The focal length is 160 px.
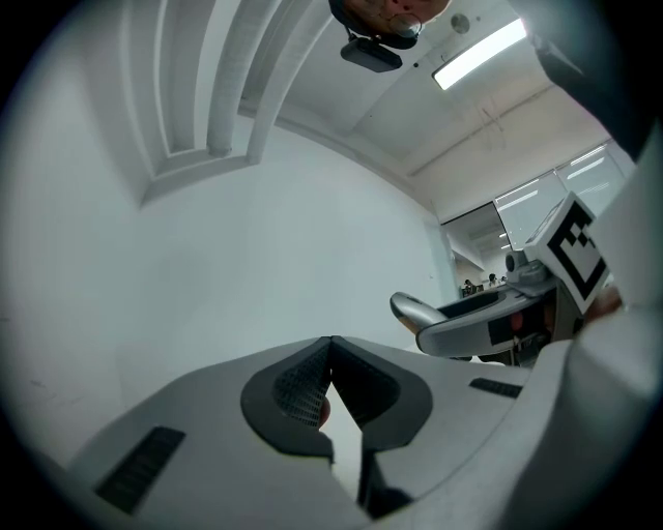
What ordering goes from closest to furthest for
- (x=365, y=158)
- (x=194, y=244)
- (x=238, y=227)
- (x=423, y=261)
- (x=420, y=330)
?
(x=420, y=330), (x=194, y=244), (x=238, y=227), (x=423, y=261), (x=365, y=158)

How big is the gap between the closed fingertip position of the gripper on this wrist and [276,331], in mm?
639

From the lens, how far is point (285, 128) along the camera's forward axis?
105.4 cm

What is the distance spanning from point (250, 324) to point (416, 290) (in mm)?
1358

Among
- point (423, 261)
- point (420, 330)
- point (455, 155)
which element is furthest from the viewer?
point (455, 155)

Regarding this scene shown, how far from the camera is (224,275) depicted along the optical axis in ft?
1.935

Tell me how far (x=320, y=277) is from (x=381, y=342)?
599mm

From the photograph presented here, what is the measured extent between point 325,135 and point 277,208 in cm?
142.7

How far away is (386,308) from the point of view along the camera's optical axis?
1.050 metres

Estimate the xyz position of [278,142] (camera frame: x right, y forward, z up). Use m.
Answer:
(-0.396, 0.949, 0.894)

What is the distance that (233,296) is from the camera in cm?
58.8

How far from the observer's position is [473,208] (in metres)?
1.910

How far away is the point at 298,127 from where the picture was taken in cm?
134.8

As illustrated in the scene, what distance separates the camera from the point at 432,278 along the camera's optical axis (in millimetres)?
1585

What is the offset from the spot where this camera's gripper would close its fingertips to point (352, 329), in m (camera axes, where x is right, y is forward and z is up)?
(0.111, 0.742, -0.328)

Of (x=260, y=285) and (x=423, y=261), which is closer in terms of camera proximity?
(x=260, y=285)

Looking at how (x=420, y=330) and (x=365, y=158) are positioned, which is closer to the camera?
(x=420, y=330)

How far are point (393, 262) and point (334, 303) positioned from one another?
676 millimetres

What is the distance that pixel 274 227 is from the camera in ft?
2.534

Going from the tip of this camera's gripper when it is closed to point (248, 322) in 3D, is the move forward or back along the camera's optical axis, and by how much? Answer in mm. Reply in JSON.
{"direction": "forward", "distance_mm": 480}

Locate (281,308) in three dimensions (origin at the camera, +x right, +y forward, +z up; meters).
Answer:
(-0.232, 0.681, -0.209)

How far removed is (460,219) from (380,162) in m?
1.828

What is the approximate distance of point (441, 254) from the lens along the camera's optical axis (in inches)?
77.42

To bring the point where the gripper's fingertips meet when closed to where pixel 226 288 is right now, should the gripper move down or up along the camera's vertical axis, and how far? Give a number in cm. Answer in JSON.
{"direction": "down", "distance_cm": 5.2}

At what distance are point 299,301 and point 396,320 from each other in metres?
0.757

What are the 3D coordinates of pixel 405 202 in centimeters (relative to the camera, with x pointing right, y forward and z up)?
(90.0, 174.3, 74.9)

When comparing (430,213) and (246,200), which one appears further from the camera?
(430,213)
